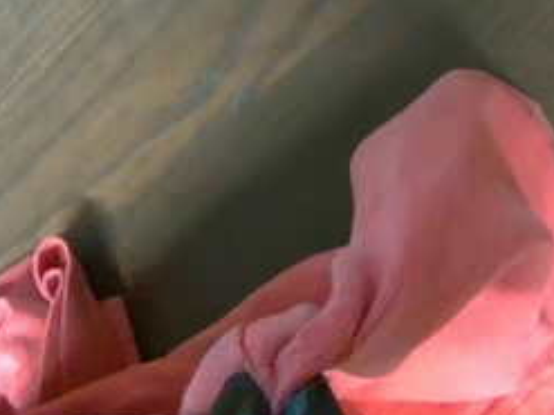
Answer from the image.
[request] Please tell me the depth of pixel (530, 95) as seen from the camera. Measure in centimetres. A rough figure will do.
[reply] 24 centimetres
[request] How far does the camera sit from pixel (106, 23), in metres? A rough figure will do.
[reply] 0.31 metres
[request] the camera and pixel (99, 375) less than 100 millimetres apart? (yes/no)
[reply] No
